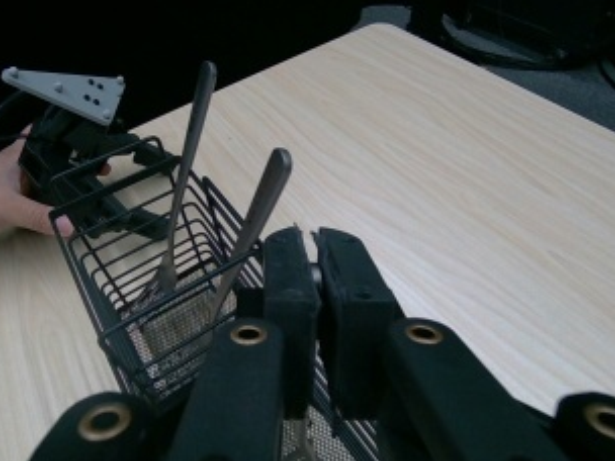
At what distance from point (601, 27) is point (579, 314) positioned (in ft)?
5.065

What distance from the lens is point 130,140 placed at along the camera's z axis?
15.60 inches

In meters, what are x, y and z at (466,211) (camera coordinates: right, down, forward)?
(0.135, -0.017, 0.391)

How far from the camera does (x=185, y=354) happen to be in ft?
1.011

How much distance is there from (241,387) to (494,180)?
402 millimetres

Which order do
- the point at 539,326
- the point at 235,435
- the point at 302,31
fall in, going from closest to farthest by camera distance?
the point at 235,435, the point at 539,326, the point at 302,31

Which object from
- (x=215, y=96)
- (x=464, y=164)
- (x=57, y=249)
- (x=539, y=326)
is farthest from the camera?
(x=215, y=96)

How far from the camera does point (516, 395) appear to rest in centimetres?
29.1

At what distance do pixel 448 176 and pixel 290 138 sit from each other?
0.528ft

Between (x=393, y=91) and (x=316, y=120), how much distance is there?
99 millimetres

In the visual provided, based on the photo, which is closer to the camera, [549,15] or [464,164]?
[464,164]

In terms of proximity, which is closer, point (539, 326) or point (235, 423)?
point (235, 423)

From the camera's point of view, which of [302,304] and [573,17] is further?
[573,17]

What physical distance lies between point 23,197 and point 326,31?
1.312 metres

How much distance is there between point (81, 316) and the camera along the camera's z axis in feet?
1.103

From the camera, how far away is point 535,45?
5.205 ft

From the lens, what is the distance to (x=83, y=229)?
32.0 cm

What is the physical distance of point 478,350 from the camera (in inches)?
12.21

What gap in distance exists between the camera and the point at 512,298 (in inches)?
13.24

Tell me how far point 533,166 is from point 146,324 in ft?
1.202

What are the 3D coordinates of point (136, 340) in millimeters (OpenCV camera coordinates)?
(-128, 82, 317)

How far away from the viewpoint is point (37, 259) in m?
0.374

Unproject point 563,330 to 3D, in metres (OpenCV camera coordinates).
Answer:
(0.176, 0.069, 0.318)
